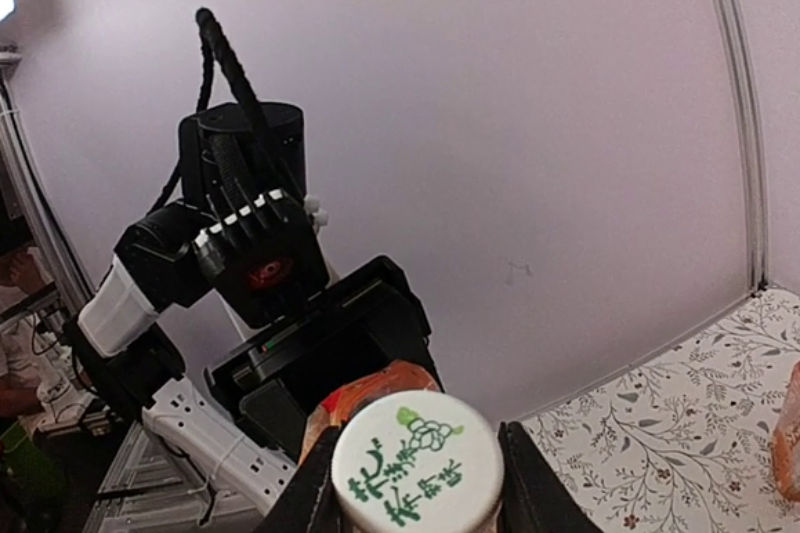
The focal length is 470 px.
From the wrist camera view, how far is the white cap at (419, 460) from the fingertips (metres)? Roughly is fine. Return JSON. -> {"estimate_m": 0.03}
